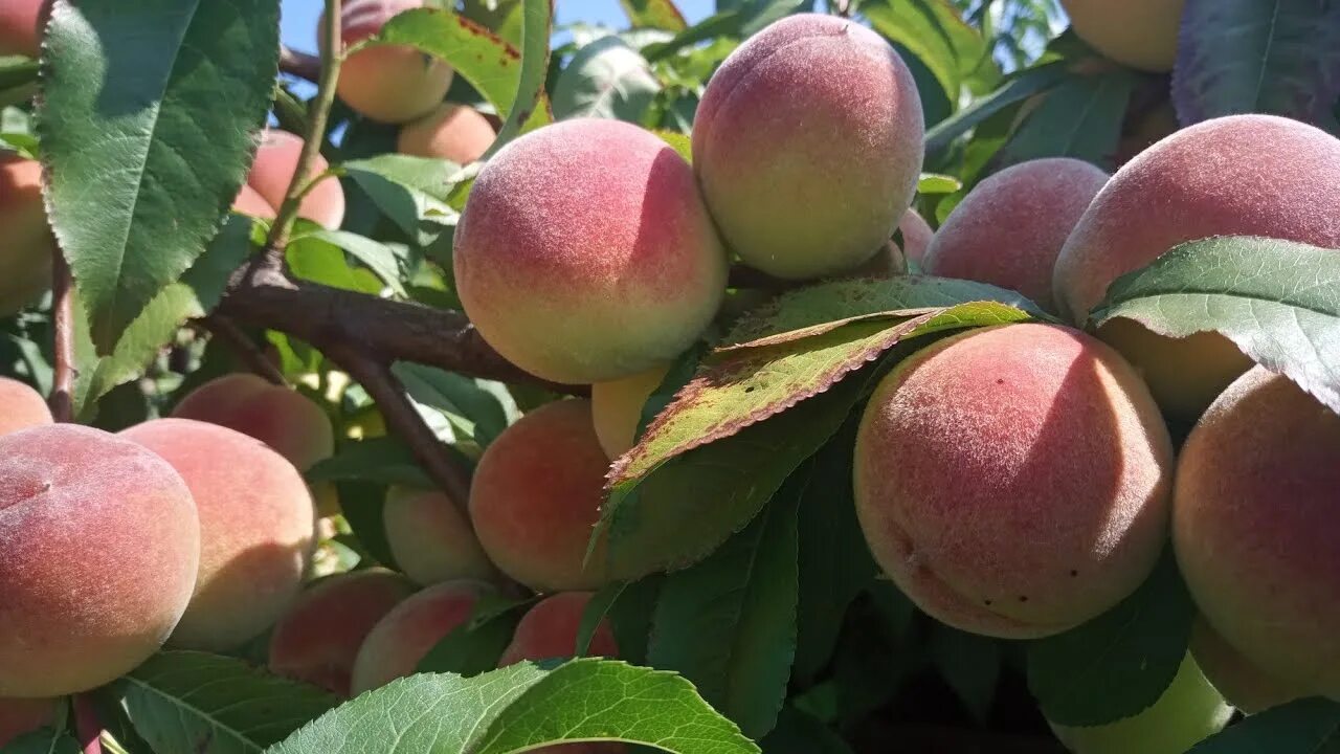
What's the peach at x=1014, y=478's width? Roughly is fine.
around 0.06 meters
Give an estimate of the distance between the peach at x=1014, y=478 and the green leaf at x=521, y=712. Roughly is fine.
around 0.11 meters
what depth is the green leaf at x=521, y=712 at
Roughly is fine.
around 0.36 meters
